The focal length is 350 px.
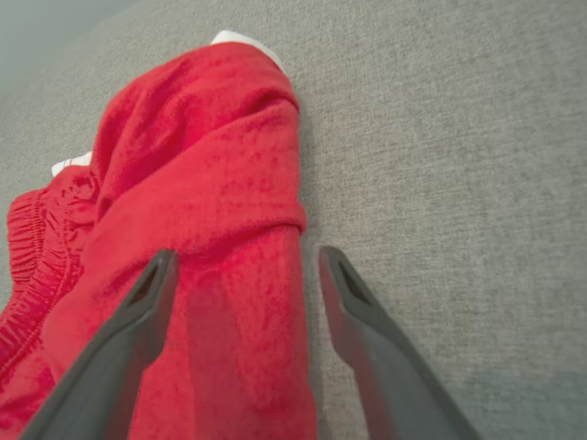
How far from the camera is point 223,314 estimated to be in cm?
11.7

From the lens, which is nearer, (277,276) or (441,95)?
(277,276)

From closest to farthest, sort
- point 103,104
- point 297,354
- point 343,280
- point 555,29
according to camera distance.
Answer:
point 343,280 < point 297,354 < point 555,29 < point 103,104

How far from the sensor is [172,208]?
0.12 meters

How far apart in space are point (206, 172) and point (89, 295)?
0.06 m

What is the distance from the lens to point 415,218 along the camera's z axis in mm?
127

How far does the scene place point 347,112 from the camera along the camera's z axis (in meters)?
0.15

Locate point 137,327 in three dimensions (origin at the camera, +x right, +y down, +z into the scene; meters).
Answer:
(-0.034, 0.024, 0.072)

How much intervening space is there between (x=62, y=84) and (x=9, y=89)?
13.2cm

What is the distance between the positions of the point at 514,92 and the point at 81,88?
277mm

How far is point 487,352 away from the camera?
10.9cm

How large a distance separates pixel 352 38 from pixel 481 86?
0.199 ft

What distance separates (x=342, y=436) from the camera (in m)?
0.11

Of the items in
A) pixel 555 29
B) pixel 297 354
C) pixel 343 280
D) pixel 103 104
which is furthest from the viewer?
pixel 103 104

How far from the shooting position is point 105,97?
0.23 metres

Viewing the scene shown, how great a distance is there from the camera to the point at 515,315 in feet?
0.36

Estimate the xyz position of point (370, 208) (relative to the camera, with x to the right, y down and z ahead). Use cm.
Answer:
(2.7, -0.4, 13.3)

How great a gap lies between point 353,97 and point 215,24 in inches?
4.64

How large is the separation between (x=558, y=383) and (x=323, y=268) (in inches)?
2.70

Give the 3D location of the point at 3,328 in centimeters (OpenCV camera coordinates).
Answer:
(-12.4, 4.7, 13.0)

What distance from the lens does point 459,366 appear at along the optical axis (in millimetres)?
109

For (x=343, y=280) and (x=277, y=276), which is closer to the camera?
(x=343, y=280)

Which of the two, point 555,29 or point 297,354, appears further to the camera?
point 555,29
